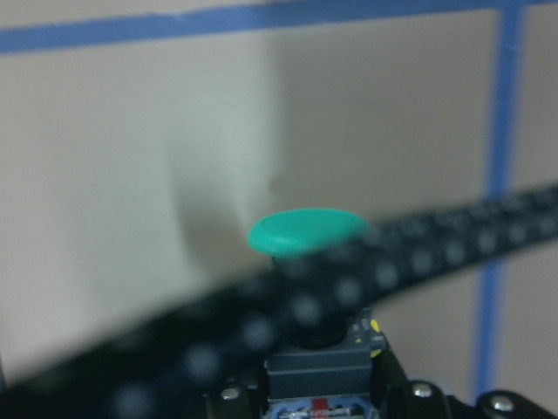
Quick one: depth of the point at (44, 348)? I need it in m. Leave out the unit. 0.208
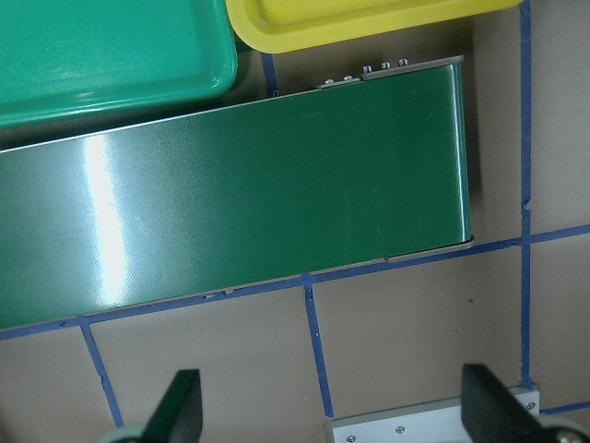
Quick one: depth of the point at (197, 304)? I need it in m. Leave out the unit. 0.459
